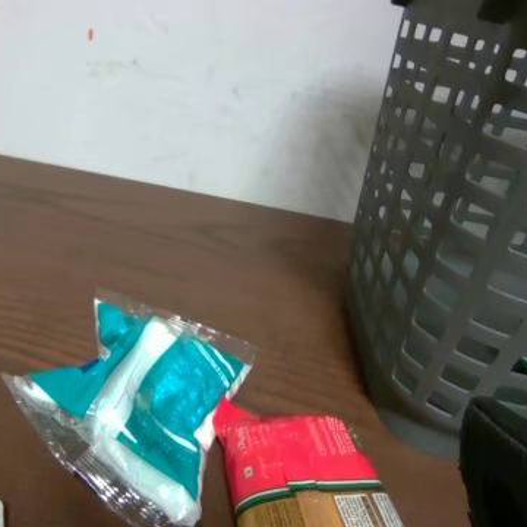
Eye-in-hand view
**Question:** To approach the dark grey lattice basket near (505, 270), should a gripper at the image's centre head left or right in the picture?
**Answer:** right

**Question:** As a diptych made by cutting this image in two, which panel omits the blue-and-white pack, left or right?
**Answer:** right

